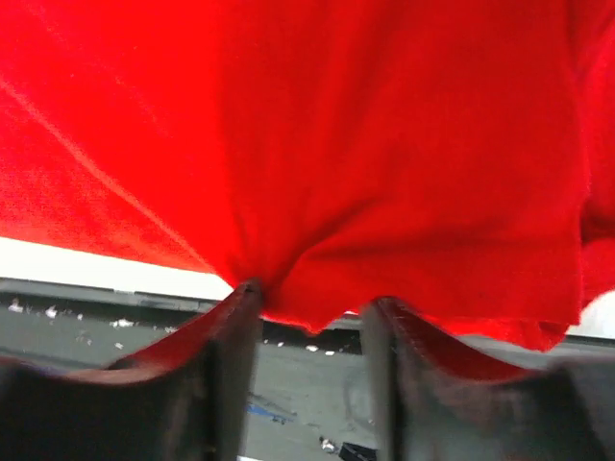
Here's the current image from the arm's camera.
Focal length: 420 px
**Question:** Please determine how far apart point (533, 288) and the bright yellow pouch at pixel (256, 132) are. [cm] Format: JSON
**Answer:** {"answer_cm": null}

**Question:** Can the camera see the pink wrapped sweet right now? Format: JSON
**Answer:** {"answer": false}

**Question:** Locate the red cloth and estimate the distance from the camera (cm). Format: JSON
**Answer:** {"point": [333, 162], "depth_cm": 13.7}

